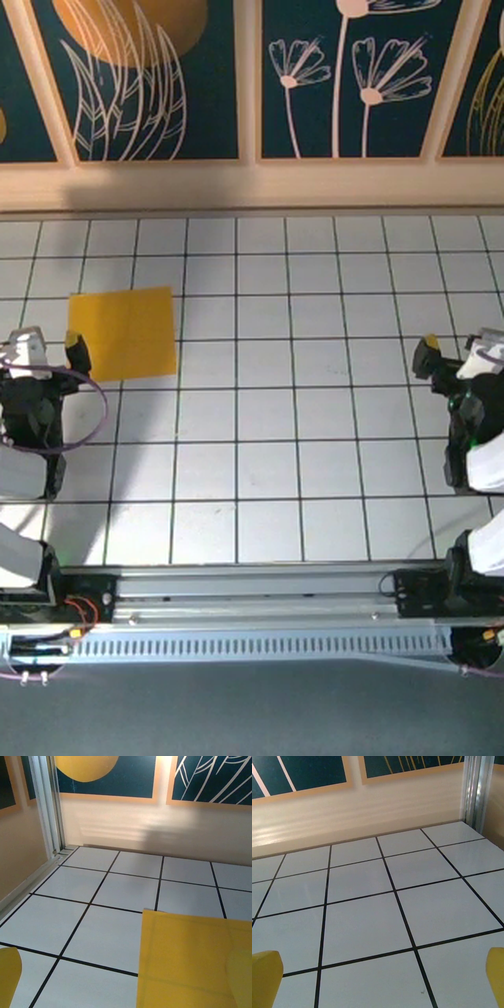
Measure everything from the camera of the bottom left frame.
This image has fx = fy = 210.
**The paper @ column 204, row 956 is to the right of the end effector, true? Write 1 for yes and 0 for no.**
1

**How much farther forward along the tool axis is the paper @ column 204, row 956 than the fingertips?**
0.111 metres

